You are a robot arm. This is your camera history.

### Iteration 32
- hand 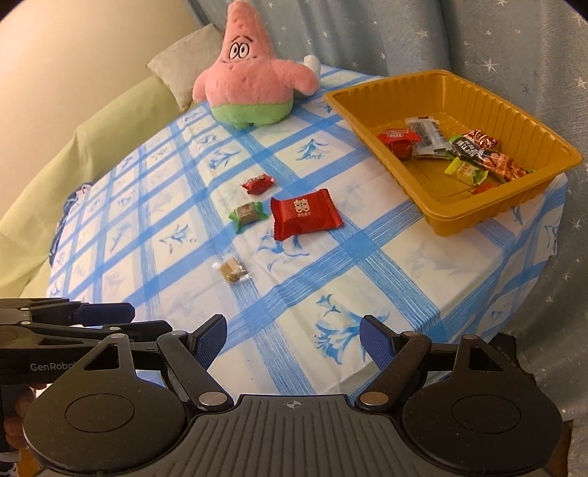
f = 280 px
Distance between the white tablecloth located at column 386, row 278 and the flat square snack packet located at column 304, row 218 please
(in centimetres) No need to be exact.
It's about 10 cm.

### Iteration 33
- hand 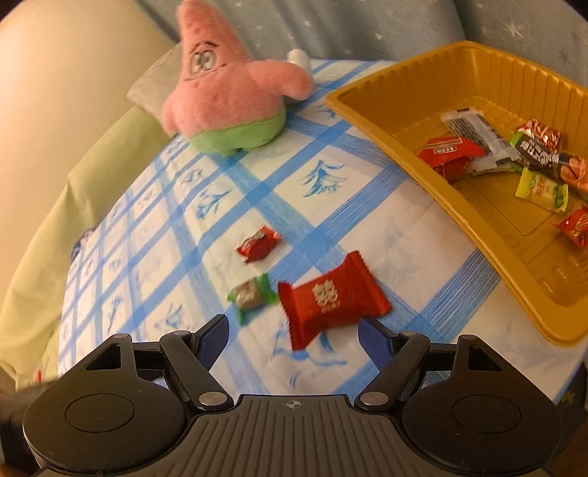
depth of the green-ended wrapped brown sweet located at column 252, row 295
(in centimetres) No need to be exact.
Roughly 22 cm from the viewpoint.
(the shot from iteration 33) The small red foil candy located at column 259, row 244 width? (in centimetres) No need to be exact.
Looks like 2 cm.
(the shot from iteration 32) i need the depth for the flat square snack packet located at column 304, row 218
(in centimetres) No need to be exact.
Approximately 26 cm.
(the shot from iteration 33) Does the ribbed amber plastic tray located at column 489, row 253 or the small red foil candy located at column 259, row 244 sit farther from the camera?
The small red foil candy, it's more distant.
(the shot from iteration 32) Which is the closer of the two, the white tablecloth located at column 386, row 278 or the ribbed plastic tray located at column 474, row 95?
Going with the white tablecloth.
